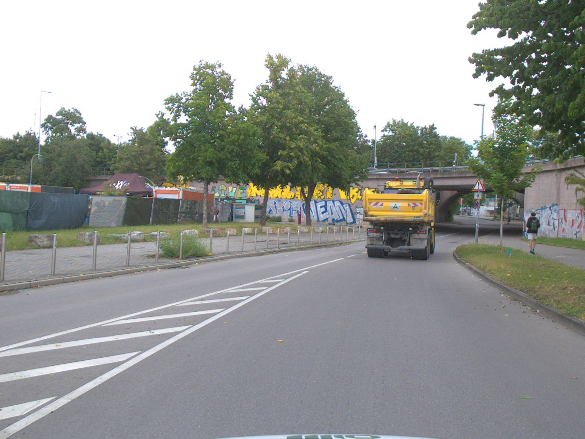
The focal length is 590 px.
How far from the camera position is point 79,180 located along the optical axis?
73.5m

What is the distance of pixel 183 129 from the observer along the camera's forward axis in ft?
119

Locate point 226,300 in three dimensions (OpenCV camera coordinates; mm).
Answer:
(-1215, 1421, 10919)

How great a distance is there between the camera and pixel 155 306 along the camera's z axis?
9908 millimetres

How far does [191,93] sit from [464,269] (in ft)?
74.2

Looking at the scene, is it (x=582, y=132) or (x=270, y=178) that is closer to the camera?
(x=582, y=132)

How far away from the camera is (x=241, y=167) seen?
37.0 metres

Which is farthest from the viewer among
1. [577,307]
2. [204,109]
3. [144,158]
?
[144,158]

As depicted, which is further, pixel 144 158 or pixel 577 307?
pixel 144 158

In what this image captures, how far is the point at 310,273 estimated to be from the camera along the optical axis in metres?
16.6

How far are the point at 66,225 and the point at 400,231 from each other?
17512 mm

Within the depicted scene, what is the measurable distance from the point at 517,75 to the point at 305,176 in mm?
31320

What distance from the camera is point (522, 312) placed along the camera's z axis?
10253 mm

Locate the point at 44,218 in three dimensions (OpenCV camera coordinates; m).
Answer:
(-12.20, -0.06, 29.20)

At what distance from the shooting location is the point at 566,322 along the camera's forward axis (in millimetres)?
9175

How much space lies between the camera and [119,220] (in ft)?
117

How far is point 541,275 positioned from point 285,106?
3271 centimetres

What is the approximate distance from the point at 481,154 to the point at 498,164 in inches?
34.5

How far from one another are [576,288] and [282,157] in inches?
1235

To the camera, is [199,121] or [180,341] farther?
[199,121]

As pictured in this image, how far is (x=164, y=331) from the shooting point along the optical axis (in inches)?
307

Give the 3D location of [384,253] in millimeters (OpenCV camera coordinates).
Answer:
(3840, 1359, 24612)

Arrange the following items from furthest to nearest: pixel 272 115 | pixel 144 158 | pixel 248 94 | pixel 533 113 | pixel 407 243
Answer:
pixel 144 158 > pixel 248 94 > pixel 272 115 > pixel 407 243 > pixel 533 113
